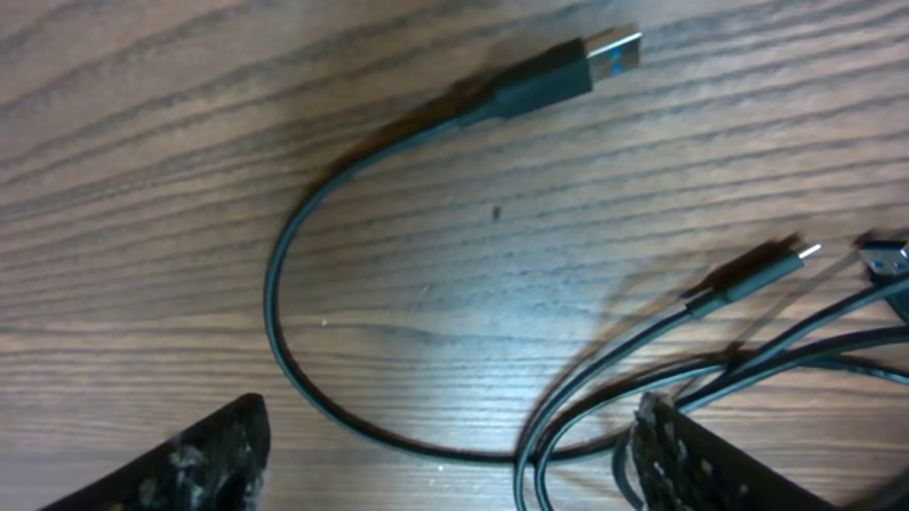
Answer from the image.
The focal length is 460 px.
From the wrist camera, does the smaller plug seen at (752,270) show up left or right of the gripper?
right
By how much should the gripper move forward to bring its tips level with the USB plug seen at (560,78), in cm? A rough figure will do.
6 cm
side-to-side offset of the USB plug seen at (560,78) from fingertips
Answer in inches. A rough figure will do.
1 in right
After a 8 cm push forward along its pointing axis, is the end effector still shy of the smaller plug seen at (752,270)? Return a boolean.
false
